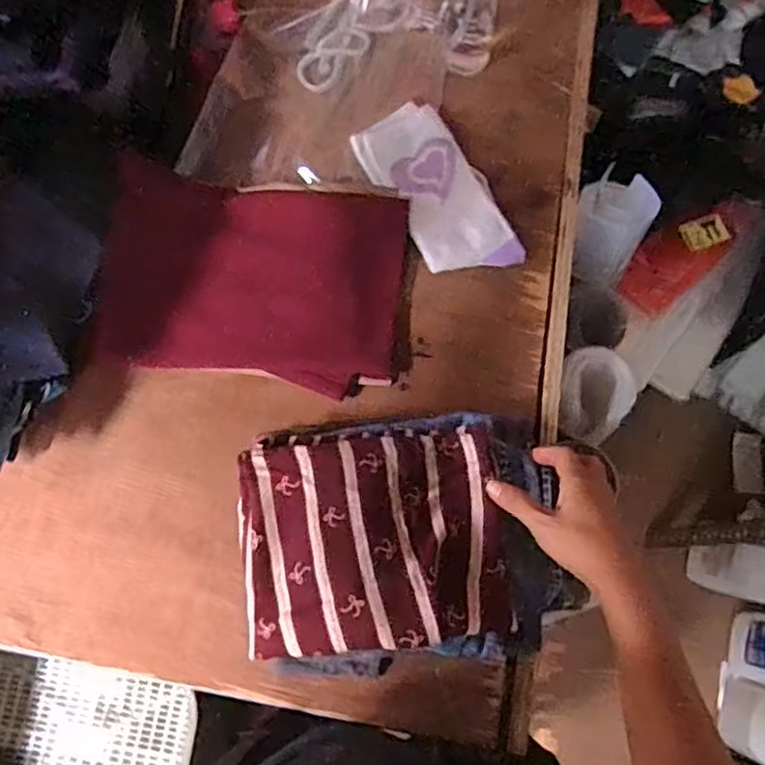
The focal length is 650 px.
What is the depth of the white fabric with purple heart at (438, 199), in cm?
64.0
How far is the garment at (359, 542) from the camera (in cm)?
52.0
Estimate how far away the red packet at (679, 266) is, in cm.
103.3
